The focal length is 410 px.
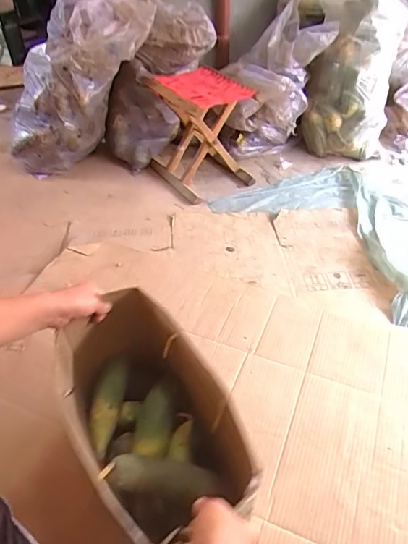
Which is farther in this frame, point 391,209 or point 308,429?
point 391,209

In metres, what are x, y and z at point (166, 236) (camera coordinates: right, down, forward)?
(-0.112, -0.108, 1.249)

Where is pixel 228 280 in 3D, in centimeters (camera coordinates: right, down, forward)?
(6.4, 2.2, 109.4)

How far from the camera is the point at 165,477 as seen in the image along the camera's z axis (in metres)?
0.568

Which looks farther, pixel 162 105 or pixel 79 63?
pixel 162 105

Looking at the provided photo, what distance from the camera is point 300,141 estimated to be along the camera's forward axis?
1.694m

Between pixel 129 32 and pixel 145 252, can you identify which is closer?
pixel 145 252

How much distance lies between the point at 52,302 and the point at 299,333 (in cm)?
59.1

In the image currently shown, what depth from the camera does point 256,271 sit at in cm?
112.1

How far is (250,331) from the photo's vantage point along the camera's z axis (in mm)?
964

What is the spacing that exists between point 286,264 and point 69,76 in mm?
912

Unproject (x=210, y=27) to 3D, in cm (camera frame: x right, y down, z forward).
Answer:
(2.3, -81.6, 138.6)

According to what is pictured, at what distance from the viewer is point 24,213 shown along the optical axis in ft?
4.472

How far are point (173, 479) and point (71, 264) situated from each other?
728 millimetres

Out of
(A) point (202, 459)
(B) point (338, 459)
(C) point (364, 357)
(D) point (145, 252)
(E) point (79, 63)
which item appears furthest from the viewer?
(E) point (79, 63)

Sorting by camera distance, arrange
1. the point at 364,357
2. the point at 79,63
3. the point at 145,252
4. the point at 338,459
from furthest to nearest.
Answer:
the point at 79,63 → the point at 145,252 → the point at 364,357 → the point at 338,459

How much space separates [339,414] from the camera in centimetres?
81.3

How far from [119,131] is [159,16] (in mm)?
410

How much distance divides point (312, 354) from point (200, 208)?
0.635 metres

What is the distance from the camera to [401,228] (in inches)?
52.26

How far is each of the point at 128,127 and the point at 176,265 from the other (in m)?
0.744

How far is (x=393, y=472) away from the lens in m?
0.733

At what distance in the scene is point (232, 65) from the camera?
5.559 ft
